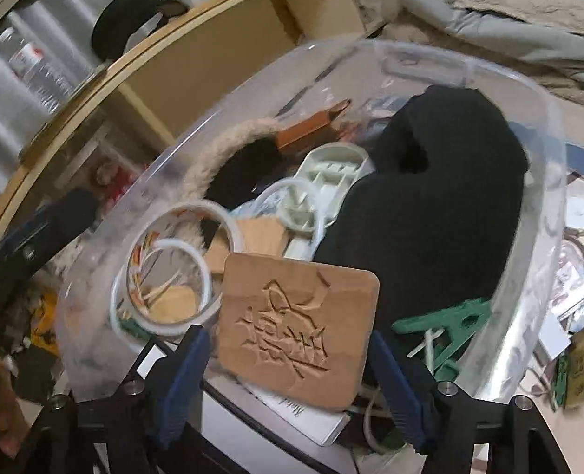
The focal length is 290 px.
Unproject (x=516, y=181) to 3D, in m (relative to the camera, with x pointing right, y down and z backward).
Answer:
(0.150, -0.040, -0.146)

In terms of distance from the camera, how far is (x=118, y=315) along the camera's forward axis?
0.169 m

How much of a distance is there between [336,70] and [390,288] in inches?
9.80

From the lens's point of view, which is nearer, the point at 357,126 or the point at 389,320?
the point at 389,320

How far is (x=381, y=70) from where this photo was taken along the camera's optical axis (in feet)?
0.824

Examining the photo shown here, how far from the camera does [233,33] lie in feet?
2.229

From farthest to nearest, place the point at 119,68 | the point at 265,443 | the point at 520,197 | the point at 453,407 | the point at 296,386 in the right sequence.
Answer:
the point at 119,68 > the point at 520,197 > the point at 296,386 > the point at 265,443 > the point at 453,407

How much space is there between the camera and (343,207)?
141 millimetres

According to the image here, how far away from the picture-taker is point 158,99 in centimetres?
61.0

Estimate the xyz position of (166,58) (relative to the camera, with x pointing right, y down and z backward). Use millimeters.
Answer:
(-316, -462, -577)

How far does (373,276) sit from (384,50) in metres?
0.252

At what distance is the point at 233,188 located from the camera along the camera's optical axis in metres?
0.218

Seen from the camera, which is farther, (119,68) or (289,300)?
(119,68)

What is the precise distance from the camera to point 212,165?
19.6 cm

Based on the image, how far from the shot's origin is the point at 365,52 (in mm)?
246

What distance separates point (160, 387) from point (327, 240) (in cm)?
9.7

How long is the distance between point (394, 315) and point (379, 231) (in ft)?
0.131

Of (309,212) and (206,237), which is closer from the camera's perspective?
(309,212)

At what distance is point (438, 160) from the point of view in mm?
145

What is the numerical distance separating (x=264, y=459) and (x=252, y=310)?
0.067 meters

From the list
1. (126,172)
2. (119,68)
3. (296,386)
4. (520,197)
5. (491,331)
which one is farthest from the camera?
(126,172)

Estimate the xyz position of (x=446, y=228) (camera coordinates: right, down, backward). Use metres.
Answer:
(0.078, -0.006, -0.130)

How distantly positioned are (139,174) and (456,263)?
0.528 m
